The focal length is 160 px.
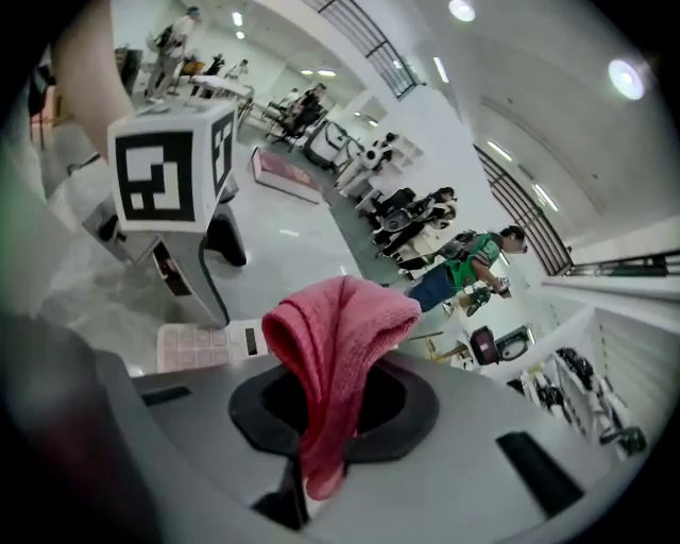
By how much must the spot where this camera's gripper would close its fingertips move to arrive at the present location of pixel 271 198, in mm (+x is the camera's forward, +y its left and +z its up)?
(268, 167, 226)

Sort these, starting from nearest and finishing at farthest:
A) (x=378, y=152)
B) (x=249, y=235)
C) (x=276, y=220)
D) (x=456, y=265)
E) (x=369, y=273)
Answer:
(x=249, y=235), (x=276, y=220), (x=456, y=265), (x=369, y=273), (x=378, y=152)

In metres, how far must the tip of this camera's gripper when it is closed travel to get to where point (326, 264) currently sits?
0.280

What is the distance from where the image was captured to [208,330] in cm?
13.6

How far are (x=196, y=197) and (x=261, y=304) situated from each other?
18.0cm

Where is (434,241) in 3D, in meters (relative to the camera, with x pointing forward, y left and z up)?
(2.806, -1.826, 0.464)

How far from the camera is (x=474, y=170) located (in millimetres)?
2233

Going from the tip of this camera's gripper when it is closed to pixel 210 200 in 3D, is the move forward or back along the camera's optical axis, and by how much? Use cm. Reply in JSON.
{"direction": "back", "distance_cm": 2.8}

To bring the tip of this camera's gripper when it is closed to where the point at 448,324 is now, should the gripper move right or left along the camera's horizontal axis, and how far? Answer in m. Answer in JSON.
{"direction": "right", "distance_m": 1.057}

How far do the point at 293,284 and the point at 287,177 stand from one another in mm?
304

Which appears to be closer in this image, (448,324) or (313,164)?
(448,324)

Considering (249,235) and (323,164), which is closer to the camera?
(249,235)

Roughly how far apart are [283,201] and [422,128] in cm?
424.7

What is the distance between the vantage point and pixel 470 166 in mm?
2262

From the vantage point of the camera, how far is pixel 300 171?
481 mm

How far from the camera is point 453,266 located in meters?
1.204

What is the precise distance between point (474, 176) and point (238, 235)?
377.2 centimetres

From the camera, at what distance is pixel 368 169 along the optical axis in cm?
334.1

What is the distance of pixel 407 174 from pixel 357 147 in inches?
61.17

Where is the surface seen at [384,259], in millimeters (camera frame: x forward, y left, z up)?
(2833, -810, 108)

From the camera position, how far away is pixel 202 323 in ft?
0.426

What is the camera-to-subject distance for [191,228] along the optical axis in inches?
2.85

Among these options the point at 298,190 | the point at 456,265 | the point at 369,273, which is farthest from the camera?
the point at 369,273

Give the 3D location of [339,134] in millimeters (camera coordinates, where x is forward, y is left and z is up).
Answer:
(3071, -2, 3023)

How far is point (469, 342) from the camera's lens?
110.9 cm

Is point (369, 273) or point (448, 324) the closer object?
point (448, 324)

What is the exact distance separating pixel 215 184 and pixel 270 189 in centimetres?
36.4
